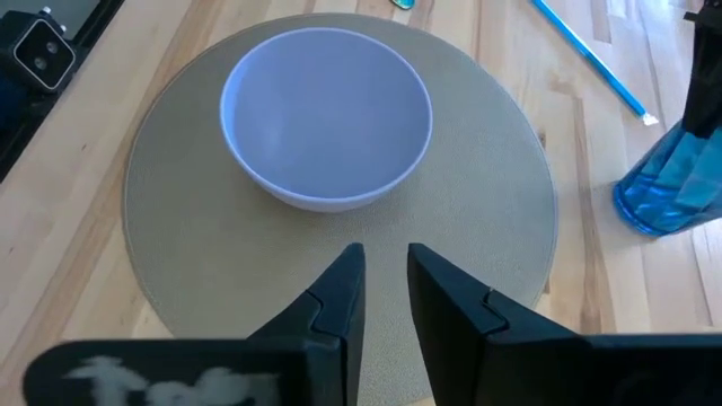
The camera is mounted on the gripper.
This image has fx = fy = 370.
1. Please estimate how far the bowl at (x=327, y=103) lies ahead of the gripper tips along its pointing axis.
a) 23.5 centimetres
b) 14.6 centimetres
a) 23.5 centimetres
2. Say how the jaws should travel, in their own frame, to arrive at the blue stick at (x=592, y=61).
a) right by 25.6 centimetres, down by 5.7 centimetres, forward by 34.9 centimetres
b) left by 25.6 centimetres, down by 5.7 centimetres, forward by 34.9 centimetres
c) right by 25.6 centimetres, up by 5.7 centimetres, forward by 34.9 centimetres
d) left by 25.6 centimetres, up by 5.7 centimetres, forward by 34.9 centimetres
c) right by 25.6 centimetres, up by 5.7 centimetres, forward by 34.9 centimetres
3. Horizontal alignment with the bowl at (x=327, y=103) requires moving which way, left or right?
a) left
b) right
a) left
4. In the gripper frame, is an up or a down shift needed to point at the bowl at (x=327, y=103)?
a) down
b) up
b) up
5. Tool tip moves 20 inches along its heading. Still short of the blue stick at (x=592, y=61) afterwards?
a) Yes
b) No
b) No
